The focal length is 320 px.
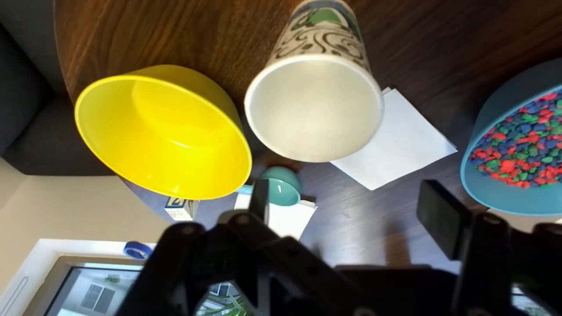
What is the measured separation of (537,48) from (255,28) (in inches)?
9.39

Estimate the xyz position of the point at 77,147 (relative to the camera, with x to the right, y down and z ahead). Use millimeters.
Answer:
(-792, -44, 1238)

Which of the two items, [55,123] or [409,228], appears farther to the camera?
[55,123]

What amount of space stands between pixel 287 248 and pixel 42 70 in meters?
1.470

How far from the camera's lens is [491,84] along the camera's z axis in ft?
0.981

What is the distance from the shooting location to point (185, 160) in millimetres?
400

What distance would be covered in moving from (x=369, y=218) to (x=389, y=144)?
0.168 metres

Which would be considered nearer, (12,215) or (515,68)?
(515,68)

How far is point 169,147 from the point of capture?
399 mm

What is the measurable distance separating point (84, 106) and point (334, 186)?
1.017ft

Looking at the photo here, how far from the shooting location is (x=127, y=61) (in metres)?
0.336

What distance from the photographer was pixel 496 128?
29.2cm

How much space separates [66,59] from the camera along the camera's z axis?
344 mm

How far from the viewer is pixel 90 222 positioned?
1249mm

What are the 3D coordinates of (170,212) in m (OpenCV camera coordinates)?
(-0.152, 0.072, 0.433)

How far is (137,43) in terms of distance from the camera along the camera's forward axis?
31.9cm

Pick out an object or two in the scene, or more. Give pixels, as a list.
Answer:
- cup (314, 112)

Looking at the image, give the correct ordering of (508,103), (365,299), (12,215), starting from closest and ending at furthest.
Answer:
(365,299)
(508,103)
(12,215)
